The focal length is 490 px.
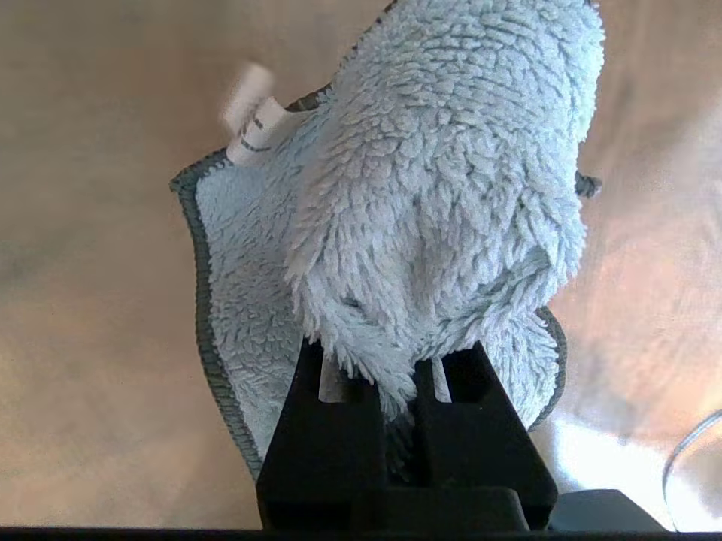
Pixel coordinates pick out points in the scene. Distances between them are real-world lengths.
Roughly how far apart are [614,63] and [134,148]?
291 mm

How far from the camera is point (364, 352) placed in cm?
9.2

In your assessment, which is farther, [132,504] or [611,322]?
[611,322]

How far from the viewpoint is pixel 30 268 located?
239 millimetres

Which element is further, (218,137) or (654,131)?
(654,131)

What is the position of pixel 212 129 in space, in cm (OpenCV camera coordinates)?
(-7.5, -7.1, 24.5)

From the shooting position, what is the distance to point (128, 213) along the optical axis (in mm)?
246

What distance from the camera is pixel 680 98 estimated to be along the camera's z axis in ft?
1.154

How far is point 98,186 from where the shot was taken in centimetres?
23.5

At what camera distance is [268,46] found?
23.6cm

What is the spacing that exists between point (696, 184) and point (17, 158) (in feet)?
1.523

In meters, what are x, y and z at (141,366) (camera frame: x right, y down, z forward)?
(-0.129, 0.057, 0.281)

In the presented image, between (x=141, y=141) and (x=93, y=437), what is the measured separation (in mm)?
185

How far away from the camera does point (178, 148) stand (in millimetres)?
242

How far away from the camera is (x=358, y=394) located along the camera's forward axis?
9.1 centimetres

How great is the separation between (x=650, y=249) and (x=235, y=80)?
0.368m

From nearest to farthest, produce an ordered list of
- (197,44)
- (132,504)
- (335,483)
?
(335,483) → (197,44) → (132,504)
